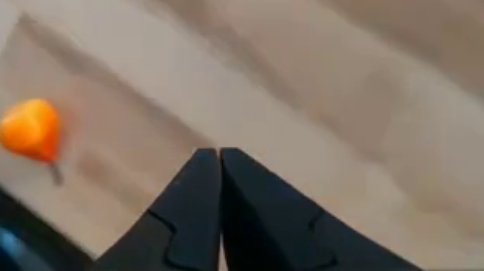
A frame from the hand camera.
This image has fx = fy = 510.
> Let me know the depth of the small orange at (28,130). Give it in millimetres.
Around 252 mm.
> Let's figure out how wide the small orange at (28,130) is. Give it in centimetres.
The small orange at (28,130): about 3.0 cm.
